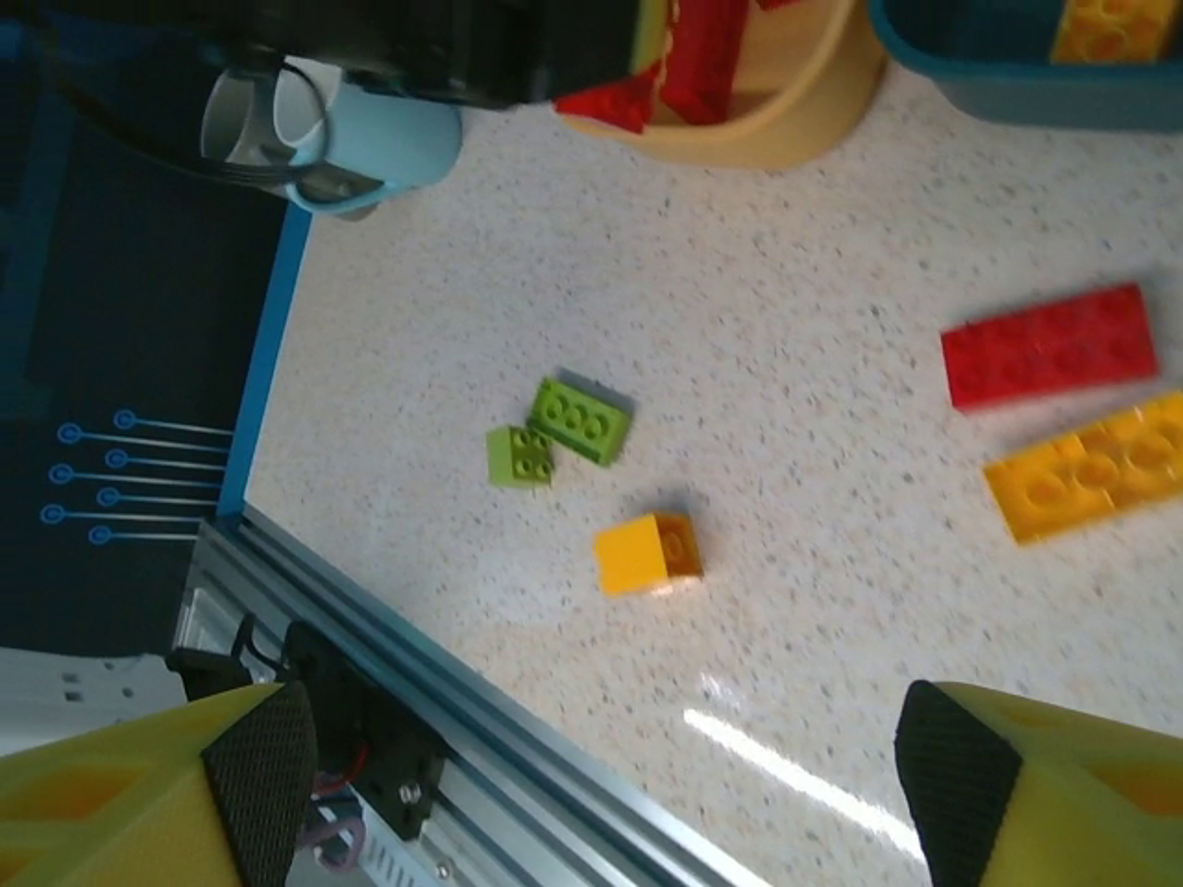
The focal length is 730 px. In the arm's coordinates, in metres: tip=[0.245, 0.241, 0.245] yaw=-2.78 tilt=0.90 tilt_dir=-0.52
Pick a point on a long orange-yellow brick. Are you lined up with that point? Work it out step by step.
Long orange-yellow brick: at (1091, 468)
Where the gripper would land if it went straight down: (991, 629)
Gap right in the picture ≈ 0.040 m
Gap up in the picture ≈ 0.054 m
Picture right, in the arm's axes = (cos(yaw), sin(yaw)) = (cos(-2.78), sin(-2.78)) = (-0.935, -0.354)
Picture up, in the arm's axes = (-sin(yaw), cos(yaw)) = (0.354, -0.935)
Move = gap right · picture right + gap up · picture up = 0.040 · (-0.935, -0.354) + 0.054 · (0.354, -0.935) = (-0.018, -0.065) m
Target = tip + move = (0.245, 0.241) + (-0.018, -0.065) = (0.227, 0.176) m
Distance to move = √((-0.018)² + (-0.065)²) = 0.067 m
Lined up (within 0.02 m)? 0.067 ≥ 0.02, so no
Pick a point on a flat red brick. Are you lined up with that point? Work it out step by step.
Flat red brick: at (1048, 344)
Where the gripper would land if it went straight down: (991, 629)
Gap right in the picture ≈ 0.032 m
Gap up in the picture ≈ 0.100 m
Picture right, in the arm's axes = (cos(yaw), sin(yaw)) = (cos(-2.78), sin(-2.78)) = (-0.935, -0.354)
Picture up, in the arm's axes = (-sin(yaw), cos(yaw)) = (0.354, -0.935)
Move = gap right · picture right + gap up · picture up = 0.032 · (-0.935, -0.354) + 0.100 · (0.354, -0.935) = (0.005, -0.105) m
Target = tip + move = (0.245, 0.241) + (0.005, -0.105) = (0.250, 0.136) m
Distance to move = √(0.005² + (-0.105)²) = 0.105 m
Lined up (within 0.02 m)? 0.105 ≥ 0.02, so no
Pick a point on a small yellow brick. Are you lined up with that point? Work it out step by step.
Small yellow brick: at (647, 551)
Where the gripper would land if it went straight down: (991, 629)
Gap right in the picture ≈ -0.136 m
Gap up in the picture ≈ 0.033 m
Picture right, in the arm's axes = (cos(yaw), sin(yaw)) = (cos(-2.78), sin(-2.78)) = (-0.935, -0.354)
Picture up, in the arm's axes = (-sin(yaw), cos(yaw)) = (0.354, -0.935)
Move = gap right · picture right + gap up · picture up = -0.136 · (-0.935, -0.354) + 0.033 · (0.354, -0.935) = (0.139, 0.017) m
Target = tip + move = (0.245, 0.241) + (0.139, 0.017) = (0.384, 0.258) m
Distance to move = √(0.139² + 0.017²) = 0.140 m
Lined up (within 0.02 m)? 0.140 ≥ 0.02, so no
